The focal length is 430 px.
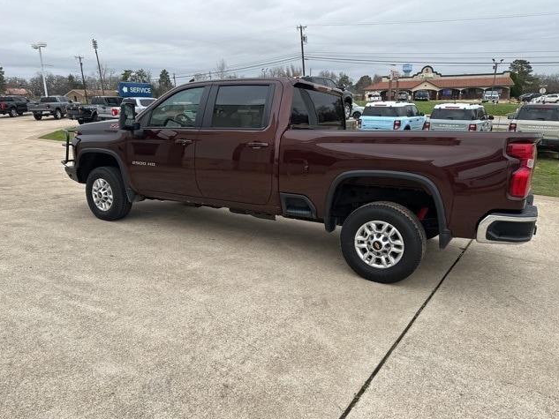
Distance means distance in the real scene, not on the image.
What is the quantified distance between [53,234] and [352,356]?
422 cm

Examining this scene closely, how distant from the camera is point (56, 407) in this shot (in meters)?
2.35

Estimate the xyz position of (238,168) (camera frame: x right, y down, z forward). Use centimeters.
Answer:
(-44, -45, 464)

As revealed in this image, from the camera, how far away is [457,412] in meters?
2.37

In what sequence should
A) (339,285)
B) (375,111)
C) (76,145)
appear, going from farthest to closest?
(375,111), (76,145), (339,285)

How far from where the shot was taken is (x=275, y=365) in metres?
2.76

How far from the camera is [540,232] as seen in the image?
5641 millimetres

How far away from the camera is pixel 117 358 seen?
2801 millimetres

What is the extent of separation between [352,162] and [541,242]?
2994 mm

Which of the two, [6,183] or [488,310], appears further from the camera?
[6,183]

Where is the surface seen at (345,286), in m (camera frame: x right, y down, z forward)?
(0.61, 0.71, 3.97)

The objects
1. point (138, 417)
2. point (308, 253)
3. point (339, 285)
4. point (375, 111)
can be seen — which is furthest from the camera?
point (375, 111)

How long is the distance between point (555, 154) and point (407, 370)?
1448 centimetres

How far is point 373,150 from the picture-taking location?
12.6 ft

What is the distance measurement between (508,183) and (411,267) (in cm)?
105

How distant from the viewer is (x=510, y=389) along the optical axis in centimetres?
256

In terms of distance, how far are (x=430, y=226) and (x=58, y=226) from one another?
185 inches

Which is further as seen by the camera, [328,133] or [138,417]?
[328,133]

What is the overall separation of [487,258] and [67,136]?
591 cm

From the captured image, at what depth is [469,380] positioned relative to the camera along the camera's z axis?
2.64m

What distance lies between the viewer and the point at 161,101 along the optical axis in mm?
5246

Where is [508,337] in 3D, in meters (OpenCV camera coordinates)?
(1.67, 0.94, 3.13)

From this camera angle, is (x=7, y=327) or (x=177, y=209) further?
(x=177, y=209)
